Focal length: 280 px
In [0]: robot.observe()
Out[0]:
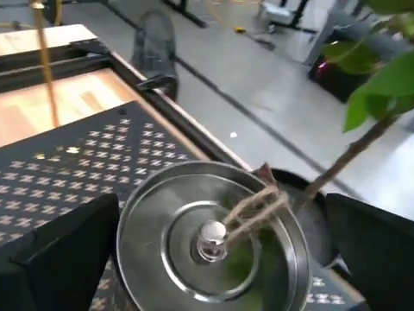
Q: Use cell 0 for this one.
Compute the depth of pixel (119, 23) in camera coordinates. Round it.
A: Around 2.6 m.
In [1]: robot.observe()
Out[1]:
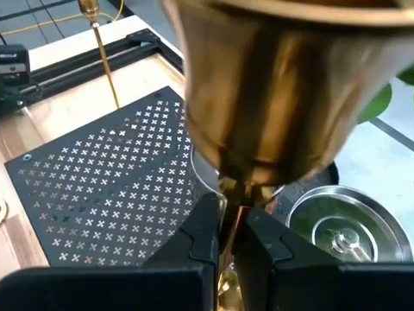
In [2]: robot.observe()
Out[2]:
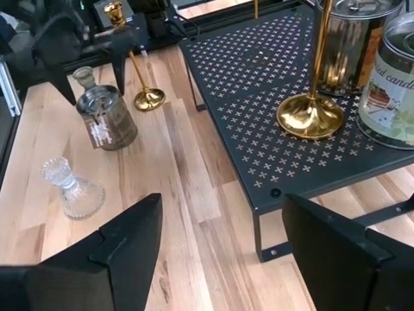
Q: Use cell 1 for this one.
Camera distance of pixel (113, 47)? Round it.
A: It's 0.6 m away.
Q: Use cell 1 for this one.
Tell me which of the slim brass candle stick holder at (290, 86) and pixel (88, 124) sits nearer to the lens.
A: The slim brass candle stick holder at (290, 86) is closer.
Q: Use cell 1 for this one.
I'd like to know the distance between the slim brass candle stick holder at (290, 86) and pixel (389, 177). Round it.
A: Roughly 1.8 m.
